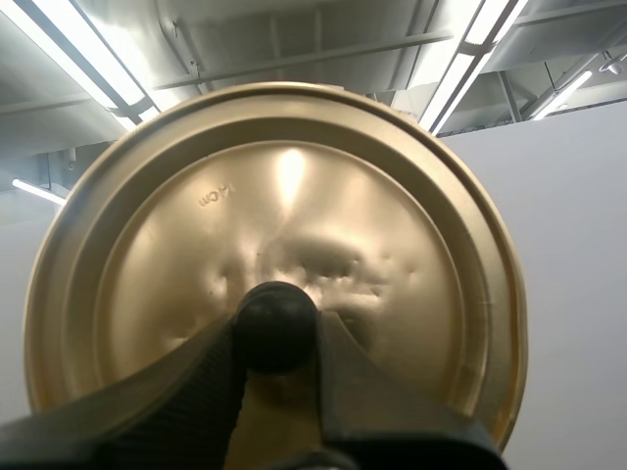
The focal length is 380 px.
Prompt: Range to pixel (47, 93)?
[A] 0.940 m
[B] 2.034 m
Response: [B] 2.034 m

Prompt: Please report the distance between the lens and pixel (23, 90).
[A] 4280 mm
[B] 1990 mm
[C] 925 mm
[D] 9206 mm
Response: [B] 1990 mm

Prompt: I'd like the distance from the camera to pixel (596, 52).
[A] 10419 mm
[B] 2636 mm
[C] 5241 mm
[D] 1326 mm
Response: [B] 2636 mm

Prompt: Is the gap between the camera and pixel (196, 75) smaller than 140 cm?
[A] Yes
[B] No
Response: [B] No

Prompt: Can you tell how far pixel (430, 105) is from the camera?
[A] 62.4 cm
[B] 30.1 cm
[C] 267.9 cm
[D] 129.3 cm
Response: [C] 267.9 cm

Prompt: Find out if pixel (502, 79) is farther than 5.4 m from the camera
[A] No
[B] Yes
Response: [A] No

